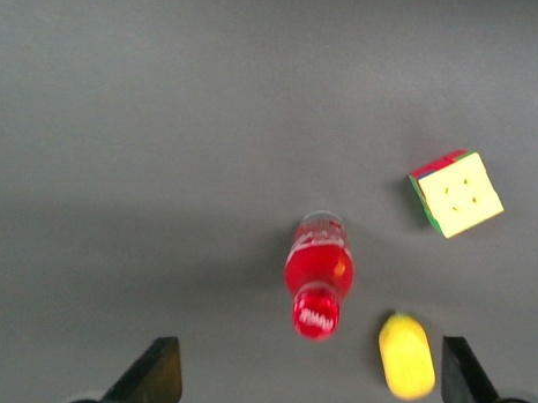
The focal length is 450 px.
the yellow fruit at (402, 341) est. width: 4.1 cm
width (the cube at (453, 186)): 5.8 cm
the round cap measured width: 2.6 cm
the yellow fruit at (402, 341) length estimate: 7.3 cm
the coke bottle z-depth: 28.6 cm
